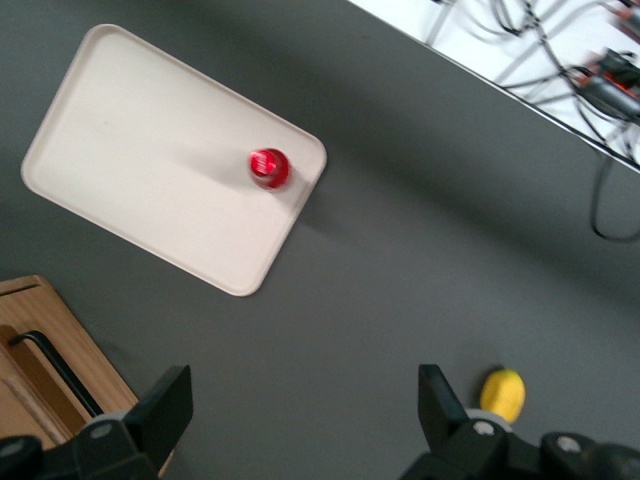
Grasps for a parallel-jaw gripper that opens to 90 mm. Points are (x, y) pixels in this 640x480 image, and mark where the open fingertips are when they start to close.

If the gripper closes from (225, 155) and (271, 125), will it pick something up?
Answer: No

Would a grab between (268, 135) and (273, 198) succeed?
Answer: Yes

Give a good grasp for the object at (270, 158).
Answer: [[248, 185], [291, 152]]

